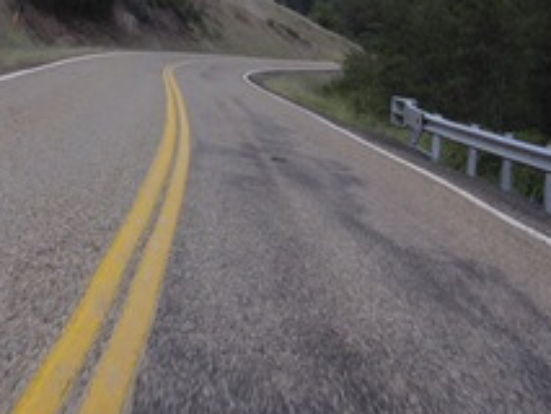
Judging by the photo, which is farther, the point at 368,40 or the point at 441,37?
the point at 368,40

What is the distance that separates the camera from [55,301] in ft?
14.3

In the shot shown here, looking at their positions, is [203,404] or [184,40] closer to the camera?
[203,404]

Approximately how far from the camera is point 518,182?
1611 cm

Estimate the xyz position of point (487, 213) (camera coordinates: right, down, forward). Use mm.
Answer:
(2068, 42, 8837)

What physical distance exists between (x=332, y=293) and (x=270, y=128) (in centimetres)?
986

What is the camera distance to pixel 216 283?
5030 millimetres

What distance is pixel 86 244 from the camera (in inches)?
219

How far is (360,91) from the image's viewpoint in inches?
1131

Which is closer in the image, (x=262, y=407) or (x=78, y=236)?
(x=262, y=407)

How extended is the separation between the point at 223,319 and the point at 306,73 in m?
39.5

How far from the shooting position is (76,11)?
4660 centimetres

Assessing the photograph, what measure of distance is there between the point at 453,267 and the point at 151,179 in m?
3.25

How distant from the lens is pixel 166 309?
174 inches

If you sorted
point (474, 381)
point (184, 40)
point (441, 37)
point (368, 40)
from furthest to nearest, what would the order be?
point (184, 40) > point (368, 40) > point (441, 37) > point (474, 381)

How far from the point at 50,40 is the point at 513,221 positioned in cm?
3705

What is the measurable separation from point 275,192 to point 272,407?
5.10m

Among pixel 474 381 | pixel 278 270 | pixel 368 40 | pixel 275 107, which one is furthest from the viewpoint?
pixel 368 40

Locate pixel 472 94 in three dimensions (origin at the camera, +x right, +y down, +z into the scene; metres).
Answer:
(5.40, -3.19, 24.51)

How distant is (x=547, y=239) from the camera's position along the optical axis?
25.7ft

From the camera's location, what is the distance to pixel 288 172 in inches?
389

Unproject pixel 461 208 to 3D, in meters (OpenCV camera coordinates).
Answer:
(1.84, -0.01, 8.92)

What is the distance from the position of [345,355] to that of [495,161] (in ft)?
46.1
